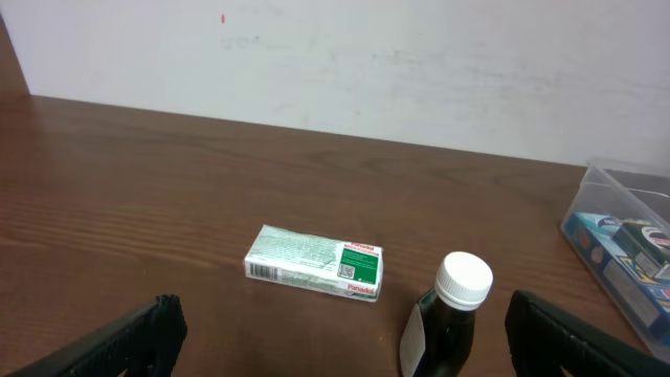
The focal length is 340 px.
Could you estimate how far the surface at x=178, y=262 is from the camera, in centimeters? 32.1 cm.
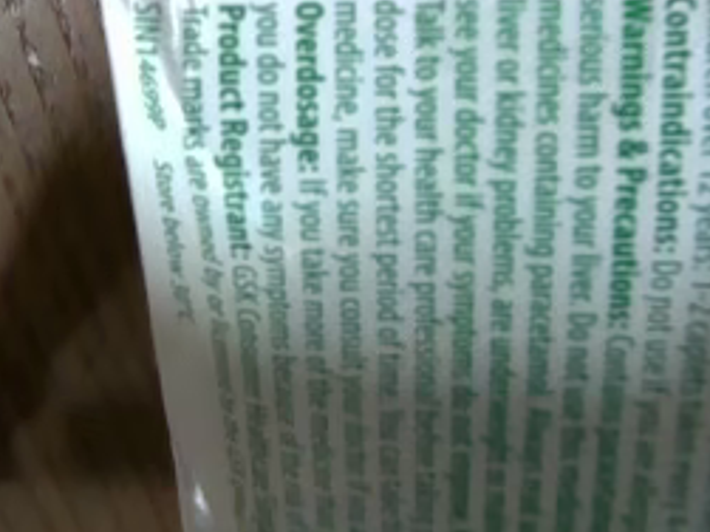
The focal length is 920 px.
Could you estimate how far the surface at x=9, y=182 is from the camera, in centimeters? 8.5 cm.
